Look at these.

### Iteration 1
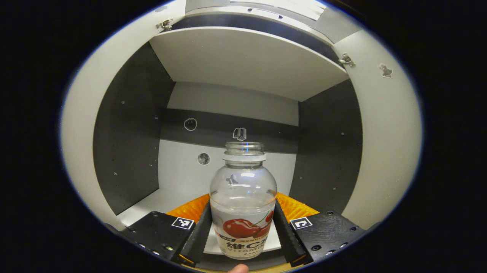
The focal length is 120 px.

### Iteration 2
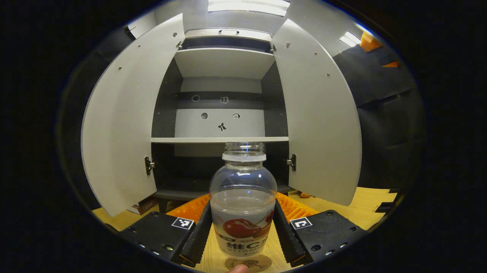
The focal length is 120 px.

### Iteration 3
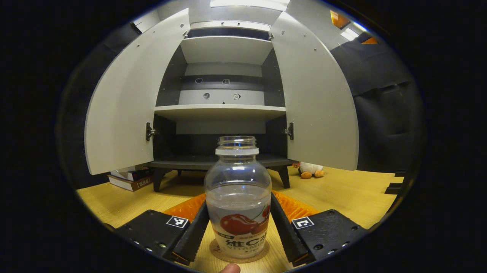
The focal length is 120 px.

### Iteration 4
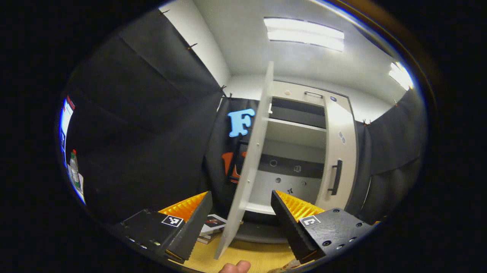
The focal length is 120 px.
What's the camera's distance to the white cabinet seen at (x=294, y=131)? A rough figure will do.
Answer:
I'd say 0.55m.
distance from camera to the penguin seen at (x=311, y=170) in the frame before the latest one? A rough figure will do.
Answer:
It's about 0.50m away.
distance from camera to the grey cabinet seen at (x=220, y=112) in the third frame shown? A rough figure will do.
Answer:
Roughly 0.39m.
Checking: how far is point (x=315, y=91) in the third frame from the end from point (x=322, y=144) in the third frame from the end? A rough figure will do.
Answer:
Approximately 0.15m.
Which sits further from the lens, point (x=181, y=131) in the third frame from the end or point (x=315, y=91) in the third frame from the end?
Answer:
The farther one is point (x=181, y=131) in the third frame from the end.
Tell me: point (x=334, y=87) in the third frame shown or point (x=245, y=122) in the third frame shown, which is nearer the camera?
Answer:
Point (x=334, y=87) in the third frame shown.
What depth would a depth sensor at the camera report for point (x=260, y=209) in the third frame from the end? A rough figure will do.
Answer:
I'd estimate 0.08m.
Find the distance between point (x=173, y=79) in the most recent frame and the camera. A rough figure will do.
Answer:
0.58m from the camera.
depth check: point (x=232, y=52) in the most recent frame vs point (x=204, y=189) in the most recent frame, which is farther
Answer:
Looks like point (x=232, y=52) in the most recent frame.
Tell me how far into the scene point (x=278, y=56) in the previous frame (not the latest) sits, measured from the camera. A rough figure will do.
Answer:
0.39m, roughly.
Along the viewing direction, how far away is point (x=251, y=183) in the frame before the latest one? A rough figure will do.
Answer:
It's roughly 0.09m from the lens.
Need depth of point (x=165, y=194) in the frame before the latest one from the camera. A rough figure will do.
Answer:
Point (x=165, y=194) in the frame before the latest one sits about 0.31m away.
